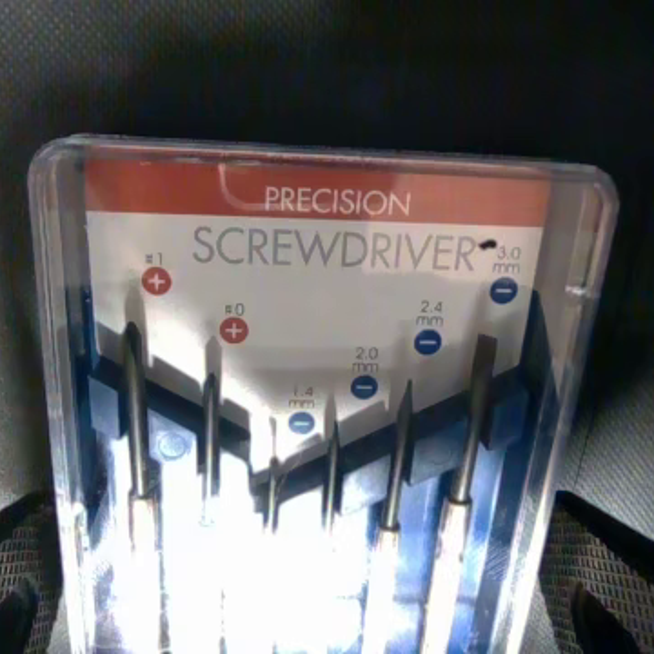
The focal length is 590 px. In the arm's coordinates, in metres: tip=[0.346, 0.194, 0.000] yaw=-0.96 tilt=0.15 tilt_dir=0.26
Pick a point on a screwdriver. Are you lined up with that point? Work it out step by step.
Screwdriver: pixel (458, 505)
Going straight down, the gripper lands at: (295, 528)
Offset right in the image ≈ 0.026 m
Offset up in the image ≈ 0.005 m
Image right, in the arm's axes = (cos(yaw), sin(yaw)) = (cos(-0.96), sin(-0.96)) = (0.574, -0.819)
Image up, in the arm's axes = (-sin(yaw), cos(yaw)) = (0.819, 0.574)
Move = offset right * image right + offset up * image up = 0.026 * (0.574, -0.819) + 0.005 * (0.819, 0.574) = (0.019, -0.018) m
New position = tip + move = (0.346, 0.194) + (0.019, -0.018) = (0.365, 0.176) m
Distance to move = sqrt(0.019^2 + (-0.018)^2) = 0.026 m
Lined up (within 0.02 m)? 0.026 >= 0.02, so no
